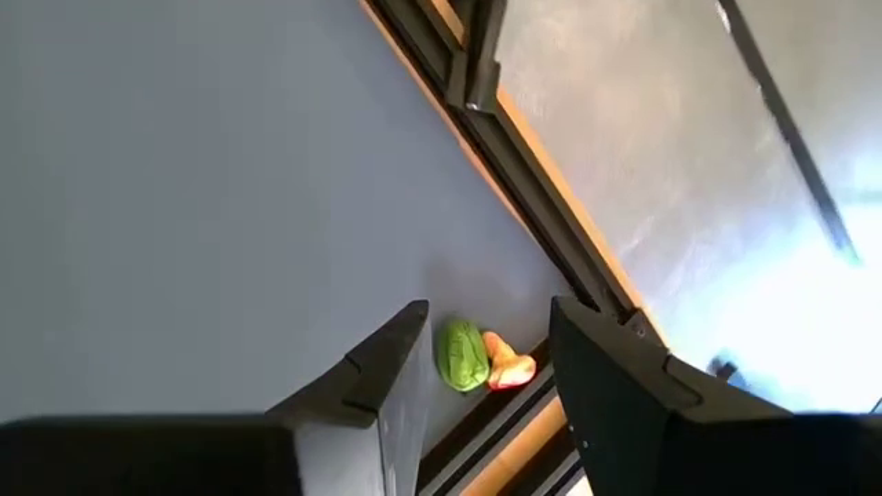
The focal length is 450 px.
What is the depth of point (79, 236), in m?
0.195
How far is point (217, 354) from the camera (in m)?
0.218
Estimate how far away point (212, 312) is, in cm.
21.5
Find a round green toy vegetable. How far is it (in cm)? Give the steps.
Pixel: (463, 363)
Edges: (450, 323), (471, 389)
Size in pixels = √((471 - 450)² + (389 - 323)²) = 69 px
Actual size ≈ 3.7 cm
Depth = focal length × actual size / size in pixels = 450 × 3.7 / 69 = 24.1 cm
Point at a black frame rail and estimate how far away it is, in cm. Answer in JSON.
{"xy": [458, 69], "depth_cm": 22.5}
